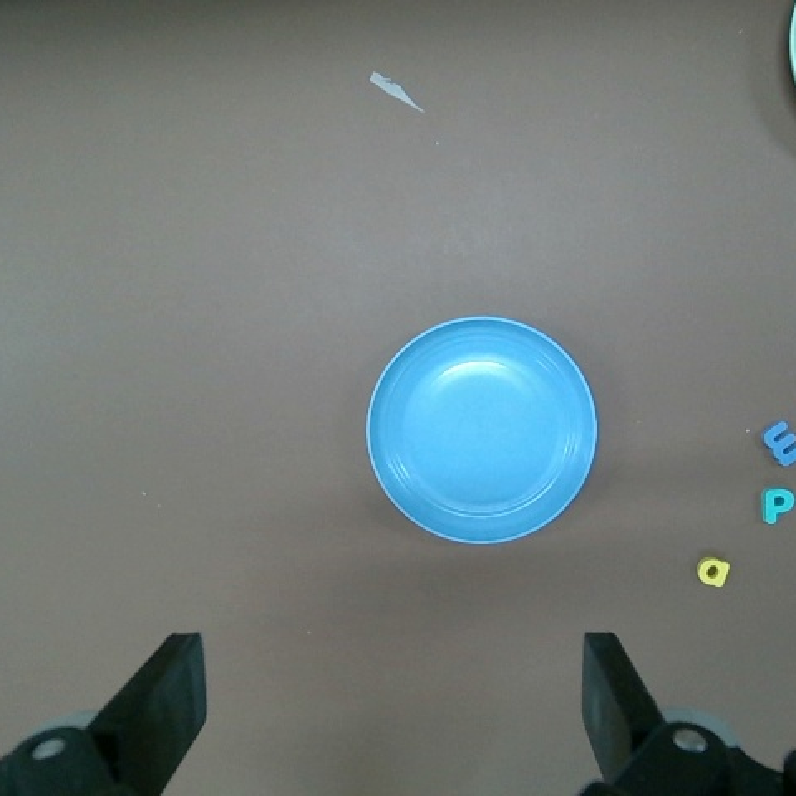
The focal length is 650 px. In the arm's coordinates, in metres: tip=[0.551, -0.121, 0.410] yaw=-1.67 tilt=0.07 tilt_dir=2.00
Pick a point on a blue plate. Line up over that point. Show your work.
Blue plate: at (481, 410)
Where the gripper would land: (452, 418)
Offset right in the picture ≈ 0.025 m
Offset up in the picture ≈ 0.008 m
Picture right, in the arm's axes = (cos(yaw), sin(yaw)) = (cos(-1.67), sin(-1.67)) = (-0.099, -0.995)
Picture up, in the arm's axes = (-sin(yaw), cos(yaw)) = (0.995, -0.099)
Move = offset right × picture right + offset up × picture up = 0.025 × (-0.099, -0.995) + 0.008 × (0.995, -0.099) = (0.005, -0.026) m
Goal = tip + move = (0.551, -0.121) + (0.005, -0.026) = (0.556, -0.147) m
Distance to move = √(0.005² + (-0.026)²) = 0.026 m
Lined up before the move (within 0.02 m)? 0.026 ≥ 0.02, so no
